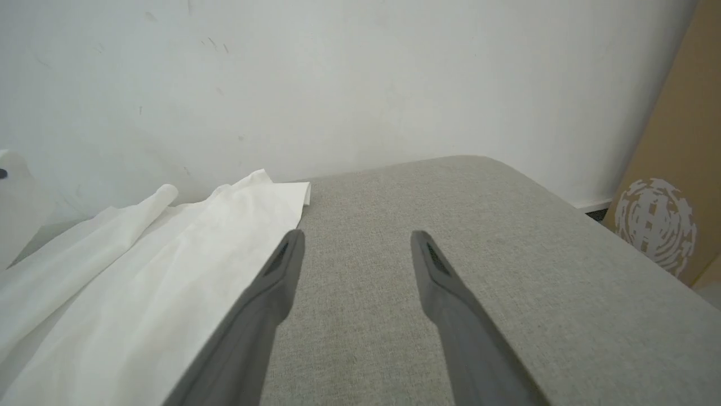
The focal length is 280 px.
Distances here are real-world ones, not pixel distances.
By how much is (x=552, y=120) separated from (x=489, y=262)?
1.759 feet

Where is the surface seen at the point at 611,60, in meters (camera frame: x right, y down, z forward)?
(0.514, -0.290, 0.540)

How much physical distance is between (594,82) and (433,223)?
57.0cm

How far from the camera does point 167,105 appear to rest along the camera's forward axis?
18.92 inches

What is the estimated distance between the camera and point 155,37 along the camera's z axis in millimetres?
424

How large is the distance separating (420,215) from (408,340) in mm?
147

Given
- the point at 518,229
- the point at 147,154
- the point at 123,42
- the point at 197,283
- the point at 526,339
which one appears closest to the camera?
the point at 526,339

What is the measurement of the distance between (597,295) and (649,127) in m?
0.632

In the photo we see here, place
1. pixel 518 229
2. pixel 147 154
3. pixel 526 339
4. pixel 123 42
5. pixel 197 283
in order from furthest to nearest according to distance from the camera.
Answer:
pixel 147 154 → pixel 123 42 → pixel 518 229 → pixel 197 283 → pixel 526 339

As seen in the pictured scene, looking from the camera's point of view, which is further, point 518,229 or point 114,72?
point 114,72

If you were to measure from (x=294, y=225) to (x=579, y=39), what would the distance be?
0.635 metres

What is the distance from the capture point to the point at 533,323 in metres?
0.187

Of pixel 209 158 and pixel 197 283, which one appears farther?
pixel 209 158

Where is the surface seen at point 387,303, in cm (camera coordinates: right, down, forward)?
(2.1, 7.7, 21.0)

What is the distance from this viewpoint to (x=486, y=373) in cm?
6.0

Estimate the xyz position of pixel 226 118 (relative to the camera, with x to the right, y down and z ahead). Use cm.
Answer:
(-24.6, -15.5, 50.8)

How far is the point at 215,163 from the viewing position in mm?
553

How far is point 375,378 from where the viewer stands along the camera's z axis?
16.8cm

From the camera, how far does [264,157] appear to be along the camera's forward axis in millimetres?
560

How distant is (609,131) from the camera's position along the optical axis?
2.088 ft

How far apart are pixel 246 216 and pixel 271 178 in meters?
0.287

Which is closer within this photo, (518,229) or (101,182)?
(518,229)

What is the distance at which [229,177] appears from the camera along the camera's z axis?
572 millimetres
